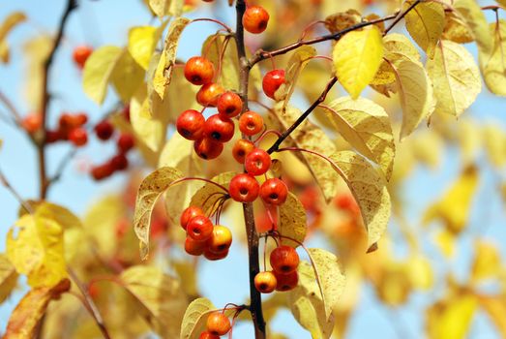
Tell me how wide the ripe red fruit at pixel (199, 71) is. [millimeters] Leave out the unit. 12
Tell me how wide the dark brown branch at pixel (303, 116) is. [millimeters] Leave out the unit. 2
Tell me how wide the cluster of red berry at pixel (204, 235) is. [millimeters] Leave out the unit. 18
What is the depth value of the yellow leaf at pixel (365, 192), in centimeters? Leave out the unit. 43.7
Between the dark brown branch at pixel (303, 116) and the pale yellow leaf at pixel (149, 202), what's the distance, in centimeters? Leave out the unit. 7.6
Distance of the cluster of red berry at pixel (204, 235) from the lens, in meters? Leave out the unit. 0.428
